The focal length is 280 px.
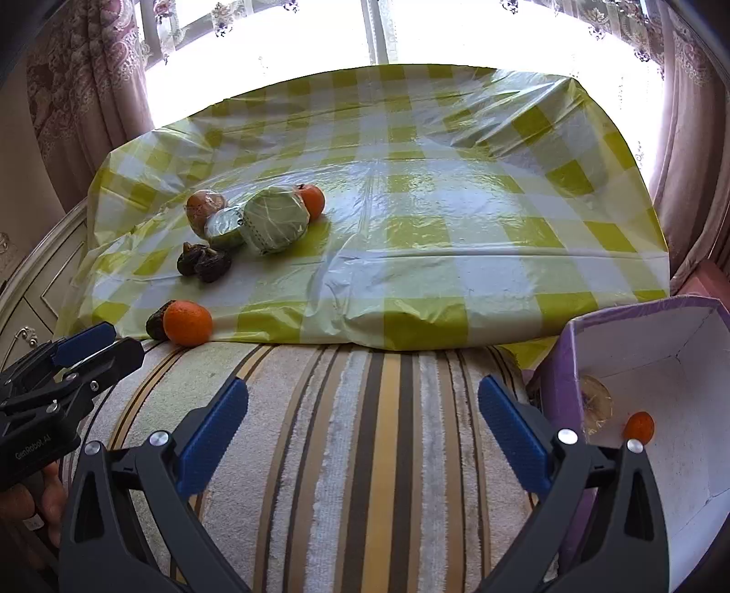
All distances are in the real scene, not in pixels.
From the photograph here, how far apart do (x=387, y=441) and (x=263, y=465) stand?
0.061m

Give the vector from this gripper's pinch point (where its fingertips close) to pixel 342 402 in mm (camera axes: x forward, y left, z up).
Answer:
(15, 13, -18)

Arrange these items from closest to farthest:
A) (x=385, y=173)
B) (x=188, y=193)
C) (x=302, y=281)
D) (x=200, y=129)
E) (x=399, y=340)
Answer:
(x=399, y=340), (x=302, y=281), (x=385, y=173), (x=188, y=193), (x=200, y=129)

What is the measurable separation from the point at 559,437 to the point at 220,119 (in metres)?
0.832

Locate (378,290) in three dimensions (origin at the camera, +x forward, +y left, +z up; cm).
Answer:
(20.6, -1.1, 0.7)

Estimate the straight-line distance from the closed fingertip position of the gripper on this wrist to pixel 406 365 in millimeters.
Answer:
53

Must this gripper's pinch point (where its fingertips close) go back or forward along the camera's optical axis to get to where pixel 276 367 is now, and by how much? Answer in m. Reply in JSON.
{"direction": "forward", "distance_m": 0.036}

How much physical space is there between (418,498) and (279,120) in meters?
0.715

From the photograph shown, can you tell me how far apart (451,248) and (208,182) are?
19.82 inches

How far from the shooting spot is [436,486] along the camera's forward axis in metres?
0.105

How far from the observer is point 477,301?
186mm

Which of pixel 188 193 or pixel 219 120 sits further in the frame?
pixel 219 120

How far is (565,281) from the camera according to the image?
18.5cm

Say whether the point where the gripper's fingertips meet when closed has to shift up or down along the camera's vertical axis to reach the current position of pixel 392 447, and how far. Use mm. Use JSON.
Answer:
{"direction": "down", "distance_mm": 35}

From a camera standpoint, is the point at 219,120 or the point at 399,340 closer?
the point at 399,340

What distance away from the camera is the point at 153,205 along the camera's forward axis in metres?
0.448

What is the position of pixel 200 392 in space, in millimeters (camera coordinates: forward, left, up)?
(142, 98, -55)

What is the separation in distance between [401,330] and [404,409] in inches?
2.27

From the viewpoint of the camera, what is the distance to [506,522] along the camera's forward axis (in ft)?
0.281

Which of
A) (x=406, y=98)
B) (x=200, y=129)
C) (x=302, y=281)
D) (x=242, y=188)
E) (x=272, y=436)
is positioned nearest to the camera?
(x=272, y=436)

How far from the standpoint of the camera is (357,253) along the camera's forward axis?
23.9cm

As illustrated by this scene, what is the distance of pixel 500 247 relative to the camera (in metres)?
0.222

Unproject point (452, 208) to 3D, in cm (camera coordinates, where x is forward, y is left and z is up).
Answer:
(27.3, -9.2, 9.6)

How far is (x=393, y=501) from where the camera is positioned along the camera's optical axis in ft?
0.326

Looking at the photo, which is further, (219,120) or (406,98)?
(219,120)

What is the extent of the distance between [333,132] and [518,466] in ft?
1.991

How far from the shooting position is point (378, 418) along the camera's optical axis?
0.137 meters
